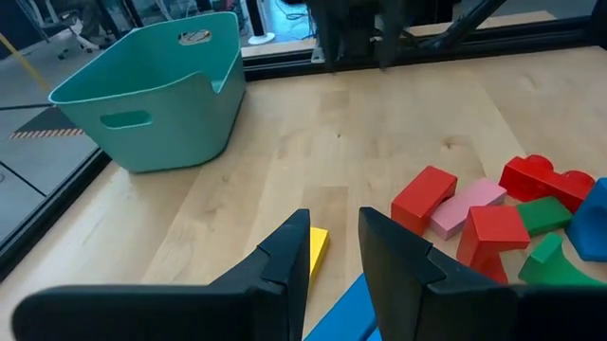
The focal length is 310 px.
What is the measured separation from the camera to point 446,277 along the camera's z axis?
6.1cm

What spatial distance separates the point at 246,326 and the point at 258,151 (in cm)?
37.7

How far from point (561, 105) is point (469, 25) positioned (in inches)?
7.26

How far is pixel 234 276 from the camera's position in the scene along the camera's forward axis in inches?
2.46

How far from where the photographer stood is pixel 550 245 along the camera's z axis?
0.701 feet

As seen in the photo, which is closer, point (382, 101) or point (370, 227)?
point (370, 227)

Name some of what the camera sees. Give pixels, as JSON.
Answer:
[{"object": "yellow bar", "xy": [316, 248]}]

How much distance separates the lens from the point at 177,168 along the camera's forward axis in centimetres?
40.6

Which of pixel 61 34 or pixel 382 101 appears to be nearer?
pixel 382 101

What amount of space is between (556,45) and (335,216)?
46.2cm

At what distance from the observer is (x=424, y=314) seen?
0.063 metres

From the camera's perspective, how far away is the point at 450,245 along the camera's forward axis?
10.21 inches

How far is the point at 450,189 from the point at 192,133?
284 mm

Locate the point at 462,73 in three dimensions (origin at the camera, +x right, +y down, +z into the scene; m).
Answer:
(0.239, -0.154, 0.467)

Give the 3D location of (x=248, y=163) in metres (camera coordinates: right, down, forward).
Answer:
(-0.073, -0.013, 0.390)

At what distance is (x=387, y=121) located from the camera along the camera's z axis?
407 mm

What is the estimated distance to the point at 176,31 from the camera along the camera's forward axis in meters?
0.522
